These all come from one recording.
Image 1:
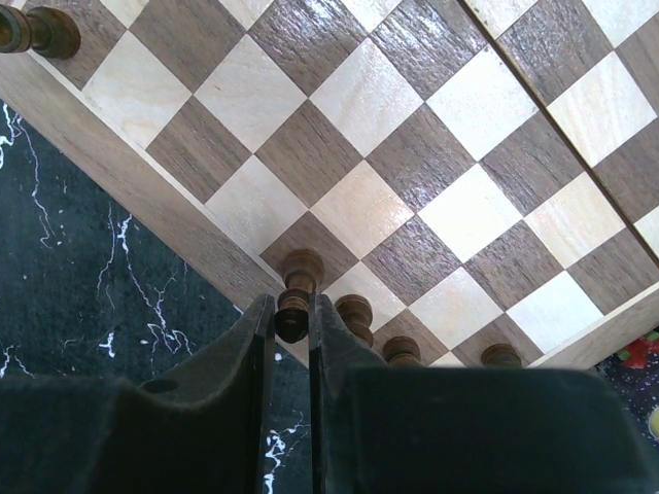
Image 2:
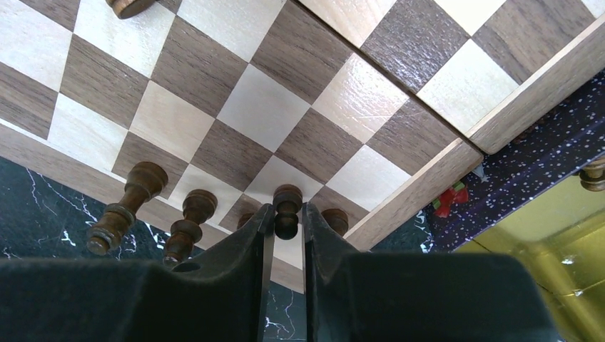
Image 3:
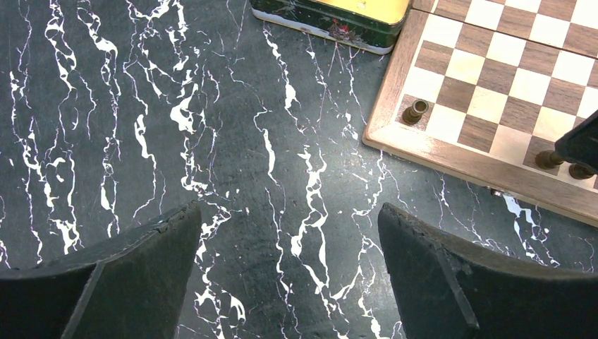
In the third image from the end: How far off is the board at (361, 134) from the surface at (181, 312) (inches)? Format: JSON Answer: {"answer_in": 5}
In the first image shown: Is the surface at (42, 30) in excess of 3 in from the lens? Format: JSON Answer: {"answer": true}
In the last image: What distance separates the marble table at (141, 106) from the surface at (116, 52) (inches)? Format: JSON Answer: {"answer_in": 3}
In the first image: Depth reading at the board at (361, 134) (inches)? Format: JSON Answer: {"answer_in": 7}
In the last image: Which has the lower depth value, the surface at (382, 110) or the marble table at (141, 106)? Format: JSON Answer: {"answer": "surface at (382, 110)"}
